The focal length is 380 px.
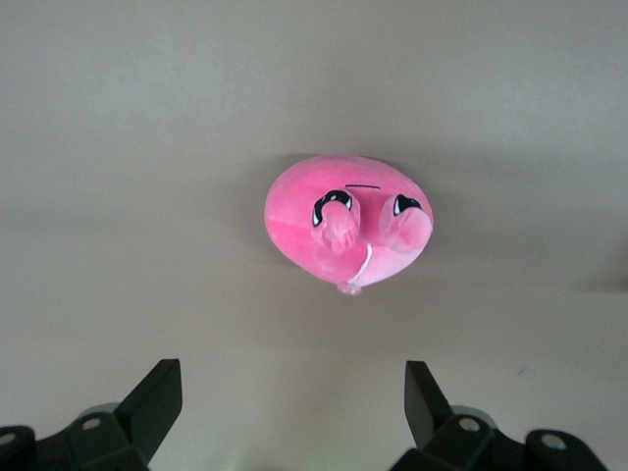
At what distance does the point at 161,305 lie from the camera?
1.802ft

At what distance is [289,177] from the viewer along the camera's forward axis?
412mm

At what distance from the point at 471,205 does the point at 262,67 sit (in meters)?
0.323

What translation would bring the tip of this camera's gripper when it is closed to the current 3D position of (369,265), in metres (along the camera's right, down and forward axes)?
(0.063, -0.037, 0.217)

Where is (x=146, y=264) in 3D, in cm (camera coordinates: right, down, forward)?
(-23.8, 3.5, 52.9)

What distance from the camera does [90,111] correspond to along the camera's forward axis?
18.38 inches

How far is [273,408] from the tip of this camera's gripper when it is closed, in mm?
492

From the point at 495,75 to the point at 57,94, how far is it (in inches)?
21.09

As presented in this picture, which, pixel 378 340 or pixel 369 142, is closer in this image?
pixel 369 142

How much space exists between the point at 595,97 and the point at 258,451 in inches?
28.10

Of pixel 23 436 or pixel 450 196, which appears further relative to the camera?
pixel 450 196

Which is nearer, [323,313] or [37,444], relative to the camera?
[37,444]

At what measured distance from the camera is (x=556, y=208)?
0.515 meters

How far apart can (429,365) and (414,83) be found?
40.8cm

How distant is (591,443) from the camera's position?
2.094 feet

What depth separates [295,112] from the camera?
472 mm

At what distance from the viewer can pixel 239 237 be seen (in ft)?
1.707

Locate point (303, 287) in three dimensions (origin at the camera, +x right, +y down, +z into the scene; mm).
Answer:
(-19, 67, 544)

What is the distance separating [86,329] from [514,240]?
0.631 metres

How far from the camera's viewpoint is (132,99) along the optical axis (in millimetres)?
464

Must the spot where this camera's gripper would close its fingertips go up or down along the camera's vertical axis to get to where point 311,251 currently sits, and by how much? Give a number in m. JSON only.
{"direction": "up", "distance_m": 0.050}

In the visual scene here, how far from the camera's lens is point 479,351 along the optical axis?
581 mm

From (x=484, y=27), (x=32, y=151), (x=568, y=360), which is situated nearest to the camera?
(x=484, y=27)

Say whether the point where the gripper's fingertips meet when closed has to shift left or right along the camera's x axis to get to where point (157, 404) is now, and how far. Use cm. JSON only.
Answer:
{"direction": "left", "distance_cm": 4.5}

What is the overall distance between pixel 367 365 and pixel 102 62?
0.542 metres

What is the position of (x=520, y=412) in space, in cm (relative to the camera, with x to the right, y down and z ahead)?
(33.4, 28.4, 61.8)

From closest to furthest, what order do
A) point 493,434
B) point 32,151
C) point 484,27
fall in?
1. point 493,434
2. point 484,27
3. point 32,151
